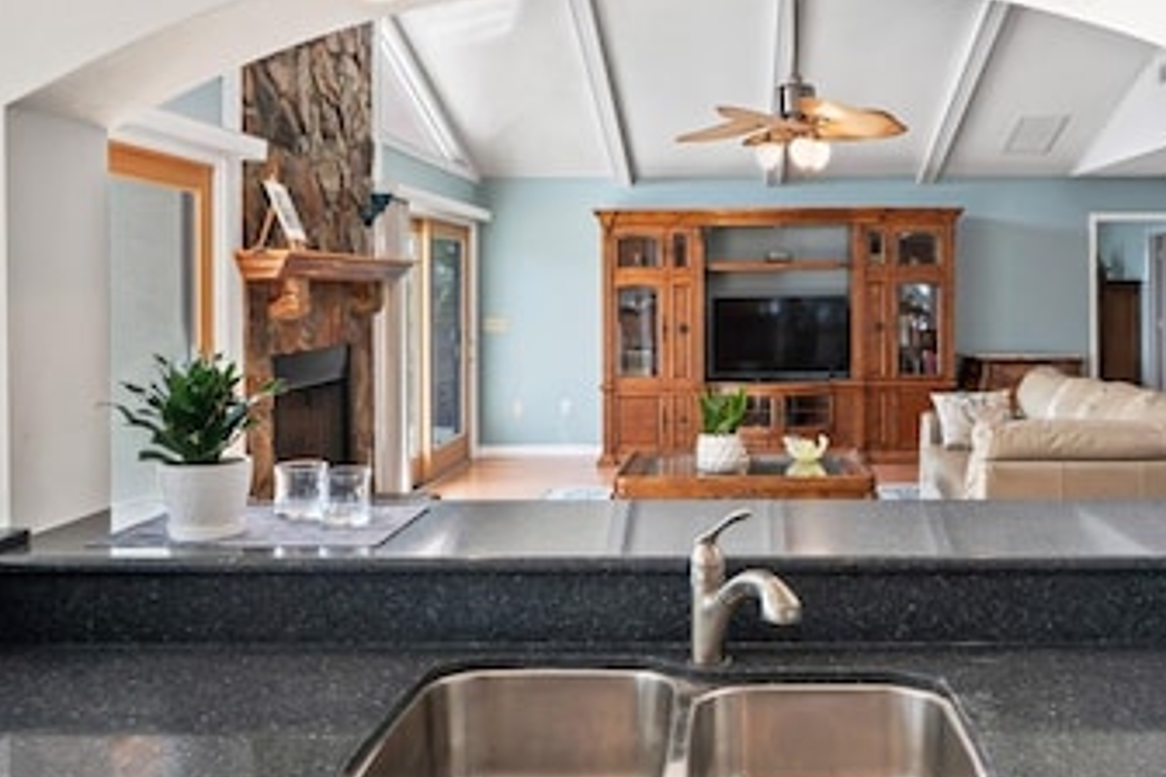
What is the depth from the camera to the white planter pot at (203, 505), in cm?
186.6
